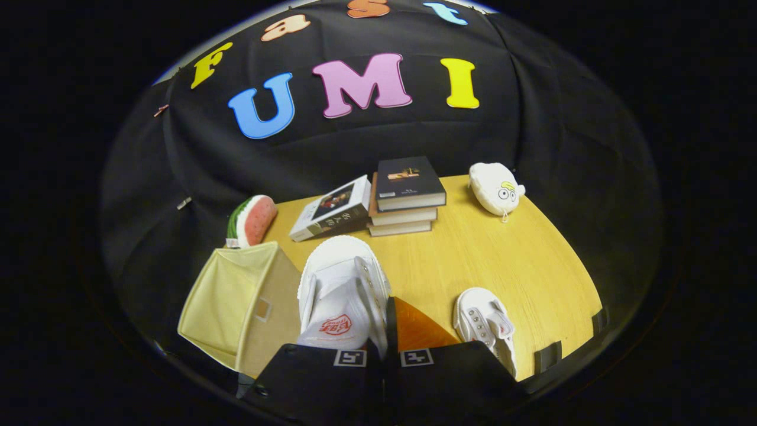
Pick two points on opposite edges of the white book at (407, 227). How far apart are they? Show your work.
Physical size ≈ 16.1 cm
Edges: (369, 230), (430, 226)
Size in pixels = √((430 − 369)² + (230 − 226)²) = 61 px
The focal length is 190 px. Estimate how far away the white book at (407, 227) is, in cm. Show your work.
Distance from the camera = focal length × physical size / size in pixels = 190 × 16.1 / 61 = 50.1 cm
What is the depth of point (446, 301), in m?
0.326
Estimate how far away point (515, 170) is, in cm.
89.8
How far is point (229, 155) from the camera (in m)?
0.668
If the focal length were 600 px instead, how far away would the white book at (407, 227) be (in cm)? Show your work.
Distance from the camera = focal length × physical size / size in pixels = 600 × 16.1 / 61 = 158.4 cm
